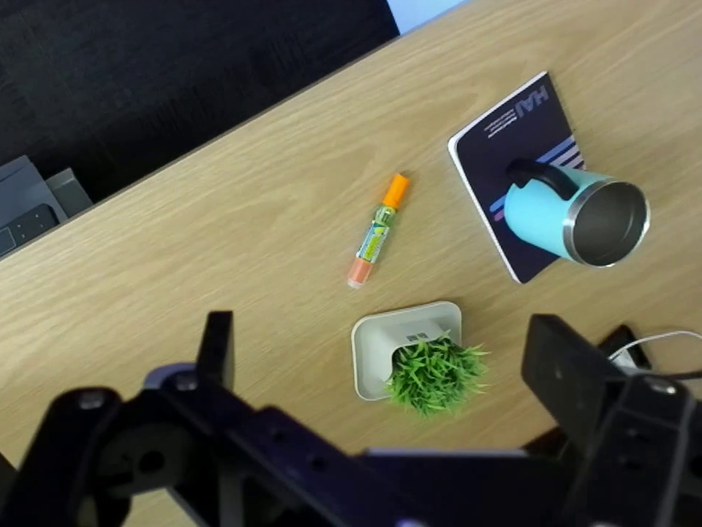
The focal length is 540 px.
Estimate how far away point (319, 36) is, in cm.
133.6
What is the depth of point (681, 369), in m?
0.776
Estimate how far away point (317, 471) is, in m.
0.083
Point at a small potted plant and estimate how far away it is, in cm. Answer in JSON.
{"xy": [437, 374], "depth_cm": 58.2}
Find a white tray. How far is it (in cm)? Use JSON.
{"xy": [366, 352], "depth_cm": 64.8}
